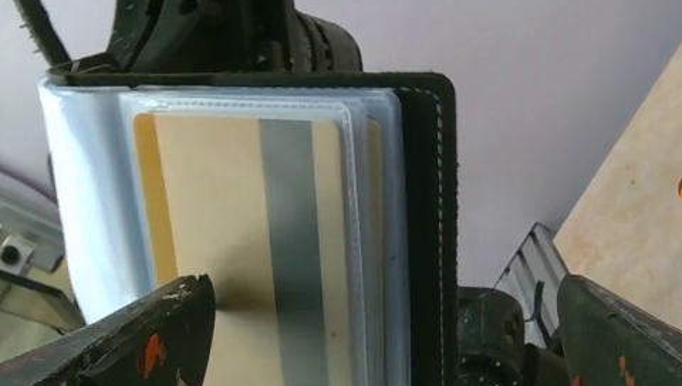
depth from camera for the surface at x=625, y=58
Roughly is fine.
69 centimeters
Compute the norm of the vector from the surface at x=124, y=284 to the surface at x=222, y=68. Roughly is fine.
10 centimeters
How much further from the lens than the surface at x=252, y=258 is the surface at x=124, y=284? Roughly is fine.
3 centimeters
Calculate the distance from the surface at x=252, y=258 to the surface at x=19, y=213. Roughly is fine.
76 centimeters
